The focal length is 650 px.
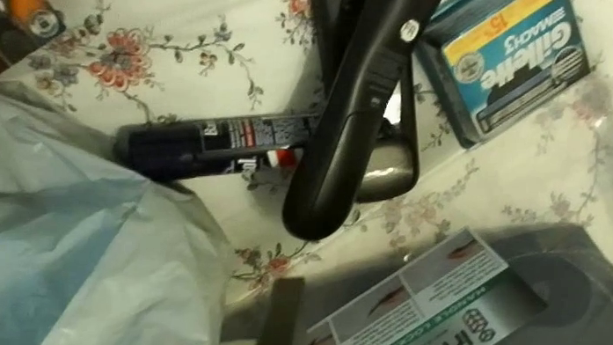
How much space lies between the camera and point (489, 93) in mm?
420

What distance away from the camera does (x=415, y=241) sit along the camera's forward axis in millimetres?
506

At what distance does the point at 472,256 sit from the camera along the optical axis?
1.165 ft

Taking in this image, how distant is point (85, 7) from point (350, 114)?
16.3 cm

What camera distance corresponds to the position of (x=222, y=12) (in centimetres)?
40.5

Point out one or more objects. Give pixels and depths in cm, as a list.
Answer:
- dark tube (189,149): 41.2 cm
- bed (171,13): 39.9 cm
- remote (366,90): 39.3 cm
- pack (510,53): 41.0 cm

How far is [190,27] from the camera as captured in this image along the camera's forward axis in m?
0.405

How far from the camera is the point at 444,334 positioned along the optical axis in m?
0.315

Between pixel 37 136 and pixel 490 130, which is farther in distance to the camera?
pixel 490 130

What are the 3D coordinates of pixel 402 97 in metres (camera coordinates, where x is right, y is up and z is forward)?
(0.065, 0.050, 0.434)

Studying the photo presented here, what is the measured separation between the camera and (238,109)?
0.433m

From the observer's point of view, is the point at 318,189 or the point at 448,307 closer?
the point at 448,307

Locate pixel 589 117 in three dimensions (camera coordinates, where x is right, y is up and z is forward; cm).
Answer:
(21.9, 4.3, 48.7)

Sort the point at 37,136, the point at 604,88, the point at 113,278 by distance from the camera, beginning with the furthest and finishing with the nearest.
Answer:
the point at 604,88
the point at 37,136
the point at 113,278

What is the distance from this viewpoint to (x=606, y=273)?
0.458m

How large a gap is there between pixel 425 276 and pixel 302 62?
0.164m

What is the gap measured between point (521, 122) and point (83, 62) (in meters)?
0.305

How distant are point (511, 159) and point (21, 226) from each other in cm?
34.1
